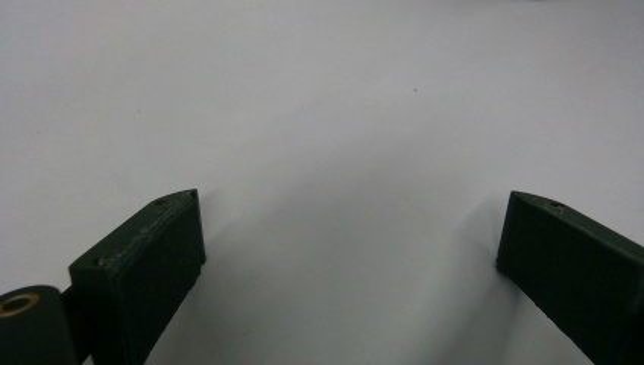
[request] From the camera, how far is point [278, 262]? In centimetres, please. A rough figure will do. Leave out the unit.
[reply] 10
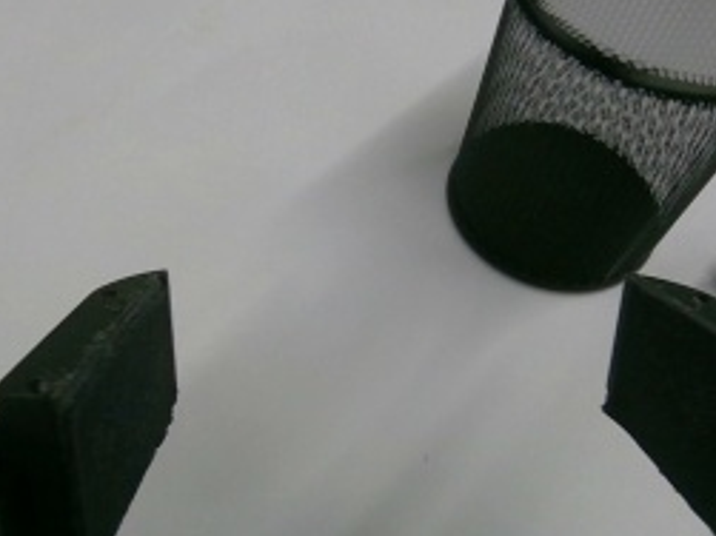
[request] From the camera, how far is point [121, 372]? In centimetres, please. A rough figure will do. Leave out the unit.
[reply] 8
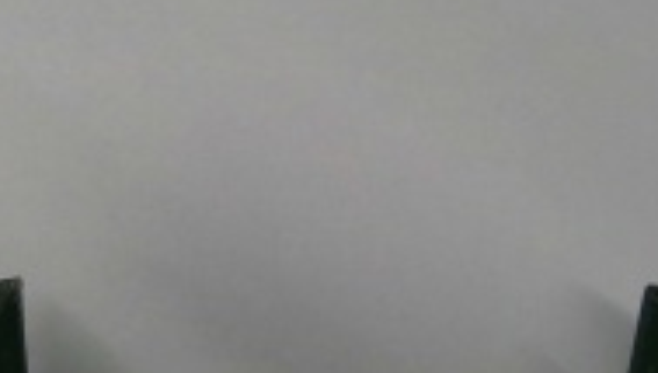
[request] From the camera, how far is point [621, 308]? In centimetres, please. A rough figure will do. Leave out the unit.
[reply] 12
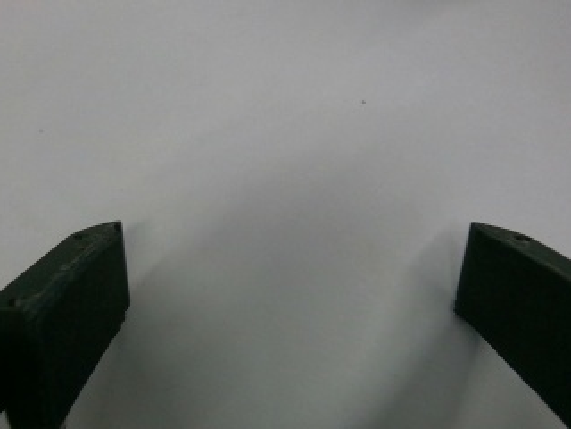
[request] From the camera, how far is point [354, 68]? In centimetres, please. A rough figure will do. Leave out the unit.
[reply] 13
